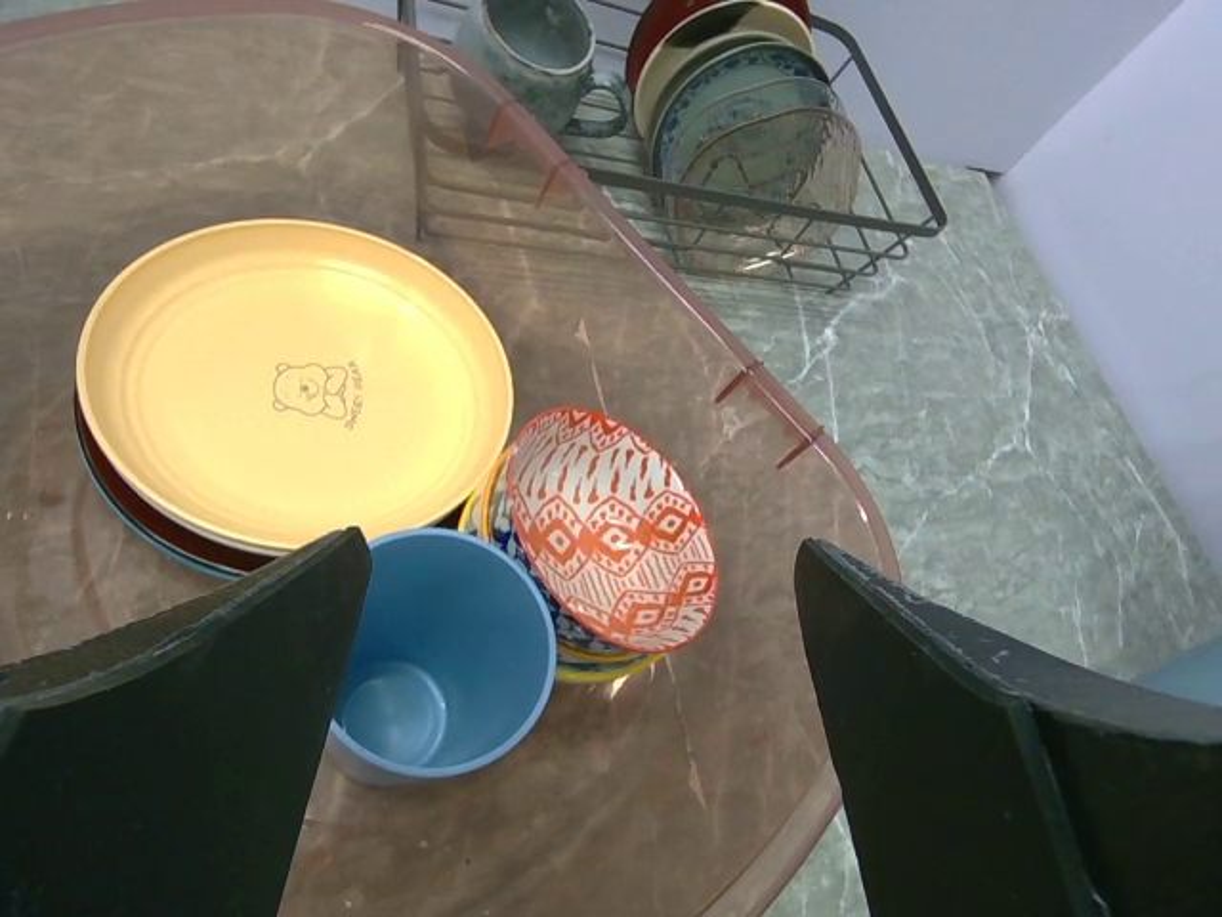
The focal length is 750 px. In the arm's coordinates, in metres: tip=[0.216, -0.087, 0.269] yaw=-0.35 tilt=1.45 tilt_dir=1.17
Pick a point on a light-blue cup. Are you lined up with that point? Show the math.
Light-blue cup: at (451, 667)
Going straight down, the gripper lands at: (385, 764)
Offset right in the image ≈ 0.019 m
Offset up in the image ≈ 0.039 m
Image right, in the arm's axes = (cos(yaw), sin(yaw)) = (cos(-0.35), sin(-0.35)) = (0.939, -0.343)
Image up, in the arm's axes = (-sin(yaw), cos(yaw)) = (0.343, 0.939)
Move = offset right * image right + offset up * image up = 0.019 * (0.939, -0.343) + 0.039 * (0.343, 0.939) = (0.031, 0.030) m
New position = tip + move = (0.216, -0.087) + (0.031, 0.030) = (0.247, -0.057) m
Distance to move = sqrt(0.031^2 + 0.030^2) = 0.043 m
Lined up (within 0.02 m)? 0.043 >= 0.02, so no
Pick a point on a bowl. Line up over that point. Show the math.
Bowl: at (613, 535)
Going straight down, the gripper lands at: (385, 764)
Offset right in the image ≈ 0.085 m
Offset up in the image ≈ 0.106 m
Image right, in the arm's axes = (cos(yaw), sin(yaw)) = (cos(-0.35), sin(-0.35)) = (0.939, -0.343)
Image up, in the arm's axes = (-sin(yaw), cos(yaw)) = (0.343, 0.939)
Move = offset right * image right + offset up * image up = 0.085 * (0.939, -0.343) + 0.106 * (0.343, 0.939) = (0.116, 0.070) m
New position = tip + move = (0.216, -0.087) + (0.116, 0.070) = (0.332, -0.017) m
Distance to move = sqrt(0.116^2 + 0.070^2) = 0.135 m
Lined up to begin with (within 0.02 m)? 0.135 >= 0.02, so no
